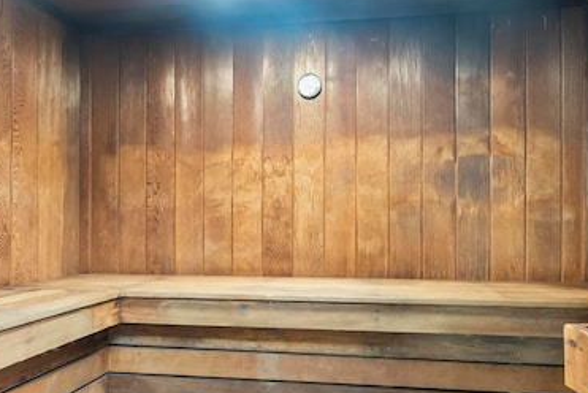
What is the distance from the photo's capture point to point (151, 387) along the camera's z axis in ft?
6.01

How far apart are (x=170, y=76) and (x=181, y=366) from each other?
1.43 metres

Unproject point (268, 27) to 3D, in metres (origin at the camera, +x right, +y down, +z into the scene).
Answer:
(-0.12, -0.83, 2.27)

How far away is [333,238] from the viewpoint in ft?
7.00

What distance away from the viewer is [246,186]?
87.8 inches

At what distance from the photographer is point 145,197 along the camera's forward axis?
2316mm

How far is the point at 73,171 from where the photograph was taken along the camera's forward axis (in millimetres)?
2314

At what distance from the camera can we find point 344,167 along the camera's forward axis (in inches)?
84.6

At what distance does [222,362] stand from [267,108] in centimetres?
122

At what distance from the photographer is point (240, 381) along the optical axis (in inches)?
69.7

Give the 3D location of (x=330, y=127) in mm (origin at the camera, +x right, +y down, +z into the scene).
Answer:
(179, -327, 2176)

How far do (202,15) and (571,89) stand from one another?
68.2 inches

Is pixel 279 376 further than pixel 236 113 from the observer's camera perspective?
No

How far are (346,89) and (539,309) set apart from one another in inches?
50.7

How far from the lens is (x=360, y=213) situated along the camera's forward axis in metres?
2.12

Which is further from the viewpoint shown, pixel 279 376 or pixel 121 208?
pixel 121 208

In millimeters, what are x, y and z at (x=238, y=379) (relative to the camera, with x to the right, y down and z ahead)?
(-226, 754, 1770)

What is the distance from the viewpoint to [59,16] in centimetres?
224

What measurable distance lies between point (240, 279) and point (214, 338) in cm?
34

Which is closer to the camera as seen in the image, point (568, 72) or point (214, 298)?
point (214, 298)

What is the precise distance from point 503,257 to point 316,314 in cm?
98
